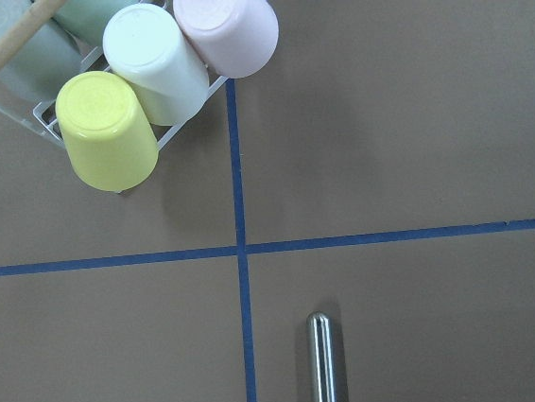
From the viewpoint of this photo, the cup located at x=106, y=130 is 315 millimeters away.
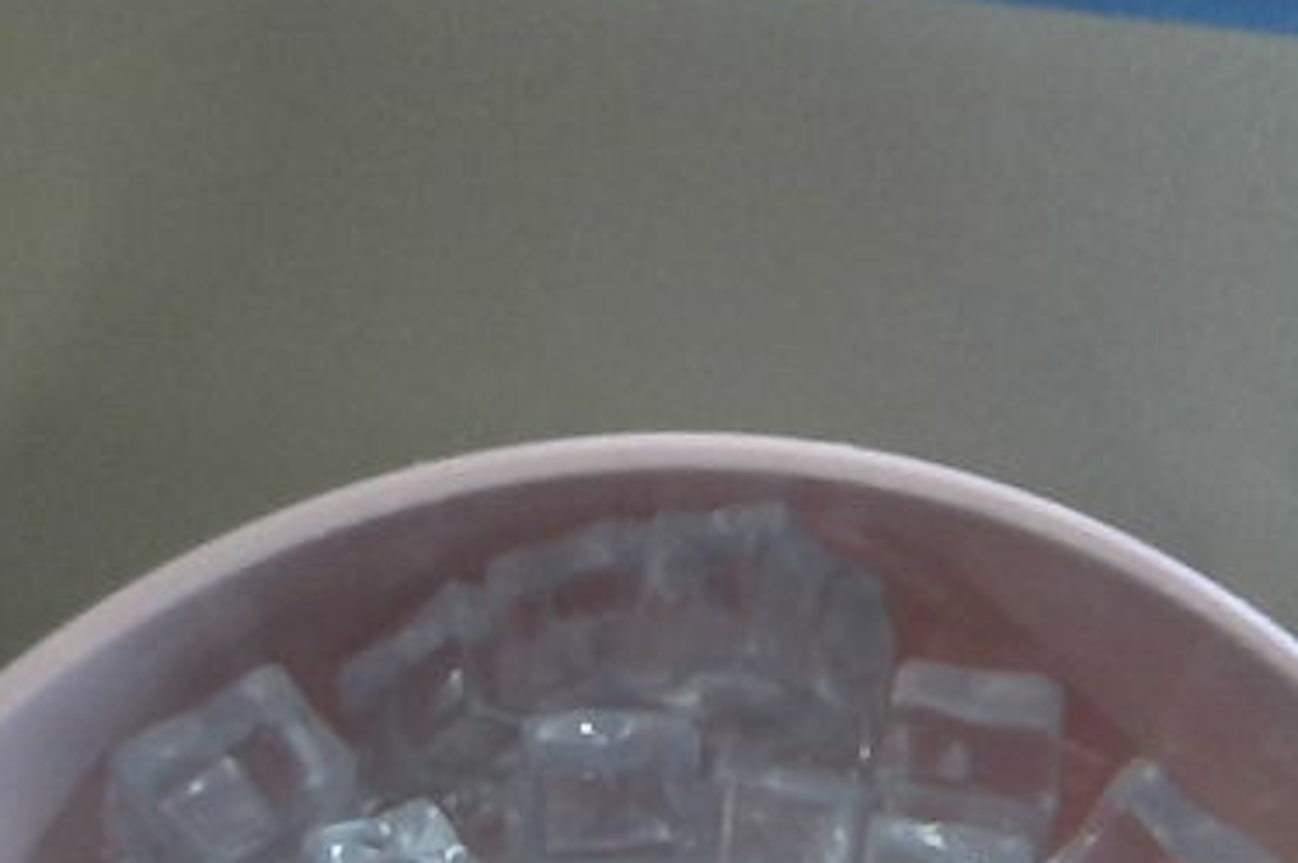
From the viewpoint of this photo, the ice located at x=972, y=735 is 206 millimeters away.
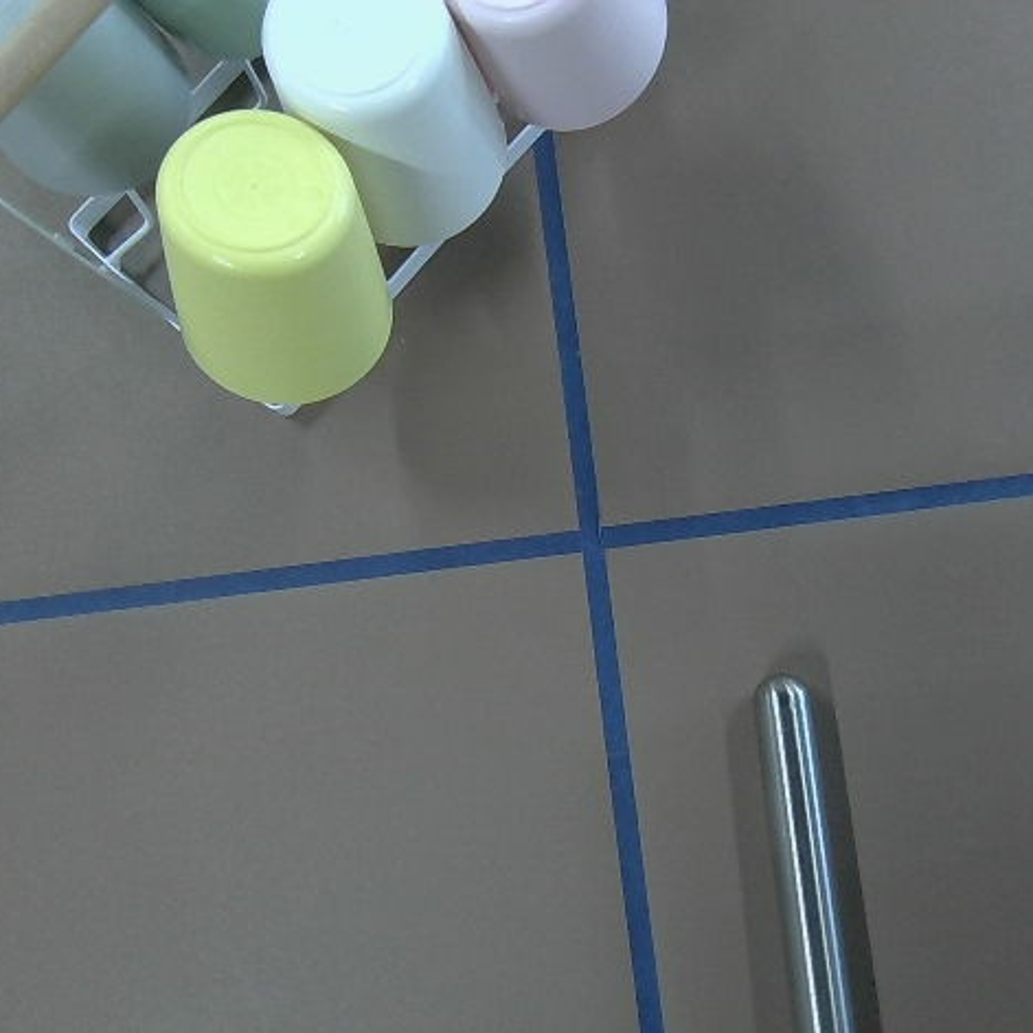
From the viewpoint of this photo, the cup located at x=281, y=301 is 315 millimeters away.
